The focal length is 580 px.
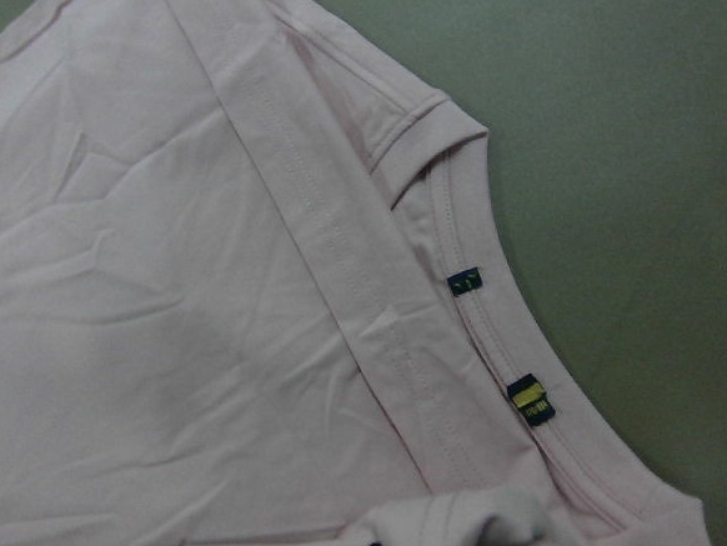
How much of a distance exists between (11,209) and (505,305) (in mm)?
241

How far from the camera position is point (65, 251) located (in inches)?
10.83

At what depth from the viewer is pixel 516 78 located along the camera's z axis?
0.757ft

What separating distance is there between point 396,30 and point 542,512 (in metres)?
0.194

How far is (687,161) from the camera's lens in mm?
214

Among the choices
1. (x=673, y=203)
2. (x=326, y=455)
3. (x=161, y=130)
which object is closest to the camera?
(x=673, y=203)

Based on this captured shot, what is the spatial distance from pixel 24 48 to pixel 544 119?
25.7 cm

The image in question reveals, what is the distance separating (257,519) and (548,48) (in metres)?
0.226

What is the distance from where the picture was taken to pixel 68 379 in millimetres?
273

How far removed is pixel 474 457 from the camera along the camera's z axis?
226 mm

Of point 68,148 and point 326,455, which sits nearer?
point 326,455

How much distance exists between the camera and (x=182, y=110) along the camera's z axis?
0.865ft

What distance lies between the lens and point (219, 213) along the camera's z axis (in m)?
0.257

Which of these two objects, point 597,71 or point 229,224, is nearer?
point 597,71

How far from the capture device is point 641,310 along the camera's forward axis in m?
0.216

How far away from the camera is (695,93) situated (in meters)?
0.215

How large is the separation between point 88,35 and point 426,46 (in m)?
0.167

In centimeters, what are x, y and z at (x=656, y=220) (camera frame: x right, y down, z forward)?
(10.9, -2.0, 21.6)

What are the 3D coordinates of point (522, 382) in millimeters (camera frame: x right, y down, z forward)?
(61, 42, 223)

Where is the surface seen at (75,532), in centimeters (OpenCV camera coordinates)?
(-13.3, 12.1, 26.6)

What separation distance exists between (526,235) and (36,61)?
0.829 feet

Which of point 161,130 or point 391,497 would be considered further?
point 161,130

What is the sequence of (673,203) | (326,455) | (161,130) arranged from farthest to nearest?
(161,130)
(326,455)
(673,203)
